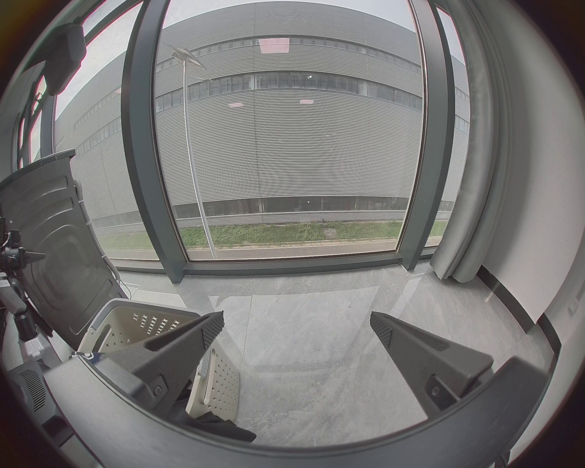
Prompt: How far does the surface at 194,162 lie from the point of view of this shot (cm)?
Response: ~67.4 cm

Prompt: Checking: how far is the surface at 310,104 from my camera right now (cm)?
Response: ~58.7 cm

Prompt: What's the distance from my viewpoint to the surface at 231,357 (cm)?
Response: ~49.2 cm

Prompt: Is the surface at 239,199 nearer to the camera than the surface at 320,242, or the other way round?
Response: the surface at 239,199

Prompt: distance from camera to the surface at 426,149 (cm)?
Response: ~64.9 cm

Prompt: distance from the surface at 310,104 to the surface at 320,242 (cm)?
Response: ~73.7 cm

Prompt: Give me the range from the camera to the surface at 177,122. In cm, please.
Response: ~56.0 cm

